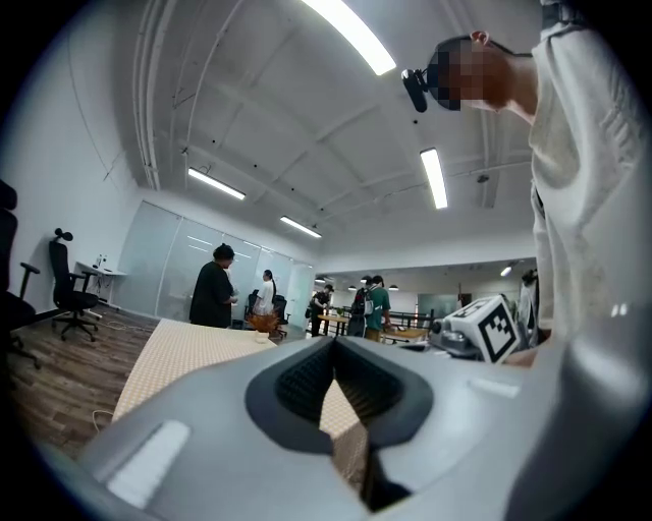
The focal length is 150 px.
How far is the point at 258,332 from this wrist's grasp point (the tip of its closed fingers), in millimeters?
1134

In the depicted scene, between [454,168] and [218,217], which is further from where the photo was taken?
[218,217]

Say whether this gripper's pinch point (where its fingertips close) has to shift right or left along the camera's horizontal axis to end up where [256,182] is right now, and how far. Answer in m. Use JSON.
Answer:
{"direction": "left", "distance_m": 1.682}

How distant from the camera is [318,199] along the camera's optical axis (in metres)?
4.06

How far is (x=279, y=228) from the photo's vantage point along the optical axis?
465.3 cm

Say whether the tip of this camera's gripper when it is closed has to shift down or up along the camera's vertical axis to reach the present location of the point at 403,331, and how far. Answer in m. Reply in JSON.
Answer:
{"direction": "down", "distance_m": 1.183}

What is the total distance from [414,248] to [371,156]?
2.39 m

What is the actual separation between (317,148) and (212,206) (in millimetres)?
2926

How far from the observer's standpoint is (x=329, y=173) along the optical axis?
3092 mm

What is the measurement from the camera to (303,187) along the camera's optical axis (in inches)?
143.25

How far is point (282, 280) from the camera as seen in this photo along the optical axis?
454.0cm

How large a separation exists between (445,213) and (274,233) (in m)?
4.75

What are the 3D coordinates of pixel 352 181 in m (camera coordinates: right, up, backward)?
(0.530, 1.727, -3.170)

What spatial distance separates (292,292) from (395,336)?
3.45 meters

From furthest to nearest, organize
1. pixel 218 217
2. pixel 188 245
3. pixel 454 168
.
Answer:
pixel 218 217
pixel 188 245
pixel 454 168

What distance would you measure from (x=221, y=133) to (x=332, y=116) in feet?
7.05

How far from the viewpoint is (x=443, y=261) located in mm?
3042

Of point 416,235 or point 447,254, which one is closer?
point 447,254

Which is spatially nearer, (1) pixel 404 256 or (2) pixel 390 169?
(2) pixel 390 169

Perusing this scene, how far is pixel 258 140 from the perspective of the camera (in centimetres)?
235.7

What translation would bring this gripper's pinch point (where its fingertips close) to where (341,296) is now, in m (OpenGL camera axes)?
(0.538, -1.541, -6.329)

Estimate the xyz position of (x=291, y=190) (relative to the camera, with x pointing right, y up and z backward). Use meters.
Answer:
(-0.960, 1.780, -3.724)

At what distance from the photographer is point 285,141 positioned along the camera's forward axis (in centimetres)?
239.6

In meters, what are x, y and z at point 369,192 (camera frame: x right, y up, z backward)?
(0.978, 1.624, -3.503)

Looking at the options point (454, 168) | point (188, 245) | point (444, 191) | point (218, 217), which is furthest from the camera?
point (218, 217)

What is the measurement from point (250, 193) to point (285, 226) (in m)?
1.49

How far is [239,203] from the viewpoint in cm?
377.9
